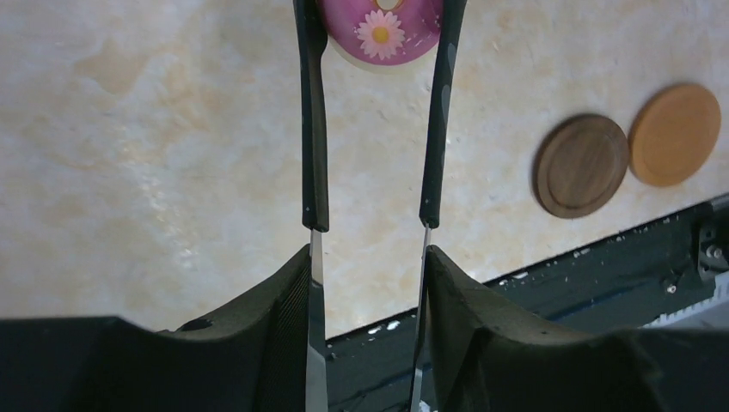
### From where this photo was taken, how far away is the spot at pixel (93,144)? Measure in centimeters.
Roughly 23.4 cm

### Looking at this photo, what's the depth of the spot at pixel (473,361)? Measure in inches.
Roughly 3.1 in

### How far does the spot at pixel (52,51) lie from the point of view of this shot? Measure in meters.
Roughly 0.215 m

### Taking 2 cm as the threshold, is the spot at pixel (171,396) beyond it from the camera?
Yes

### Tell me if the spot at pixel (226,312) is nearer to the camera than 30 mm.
No

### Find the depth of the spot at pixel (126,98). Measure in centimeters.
Roughly 23.0 cm

